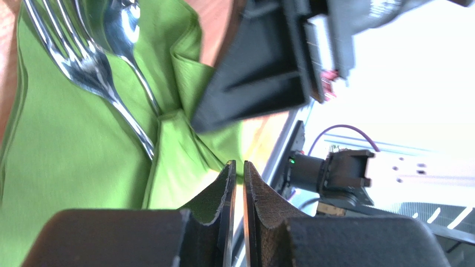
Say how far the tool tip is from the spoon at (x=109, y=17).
~4.3 inches.
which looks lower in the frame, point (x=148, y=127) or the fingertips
The fingertips.
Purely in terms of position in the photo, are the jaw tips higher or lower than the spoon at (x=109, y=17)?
Lower.
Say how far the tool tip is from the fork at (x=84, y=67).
~3.9 inches.
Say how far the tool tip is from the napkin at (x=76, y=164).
~3.5 inches.
